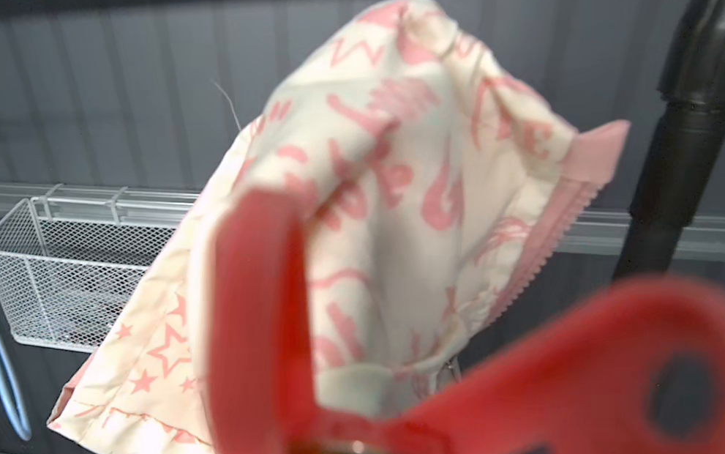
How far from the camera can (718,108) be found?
244 millimetres

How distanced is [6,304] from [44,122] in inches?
7.38

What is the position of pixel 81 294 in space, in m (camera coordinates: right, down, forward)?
(-0.275, 0.060, 0.442)

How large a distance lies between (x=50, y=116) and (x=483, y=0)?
1.436 ft

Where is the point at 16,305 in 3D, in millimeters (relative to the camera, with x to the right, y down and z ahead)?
(-359, 75, 457)

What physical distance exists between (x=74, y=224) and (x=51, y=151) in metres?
0.079

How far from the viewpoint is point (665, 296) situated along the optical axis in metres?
0.075

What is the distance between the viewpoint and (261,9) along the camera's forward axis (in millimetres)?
446

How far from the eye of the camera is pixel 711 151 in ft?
0.827

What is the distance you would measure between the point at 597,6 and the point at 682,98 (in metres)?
0.216

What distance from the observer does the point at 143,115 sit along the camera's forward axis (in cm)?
49.4

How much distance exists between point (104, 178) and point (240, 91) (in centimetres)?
19.2

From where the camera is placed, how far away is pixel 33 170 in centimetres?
53.3

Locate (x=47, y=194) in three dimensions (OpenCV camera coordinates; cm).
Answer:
(-35.6, -3.5, 51.6)

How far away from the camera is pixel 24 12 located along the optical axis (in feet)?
1.510

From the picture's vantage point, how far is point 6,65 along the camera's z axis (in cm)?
48.4

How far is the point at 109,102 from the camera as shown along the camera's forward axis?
1.610ft
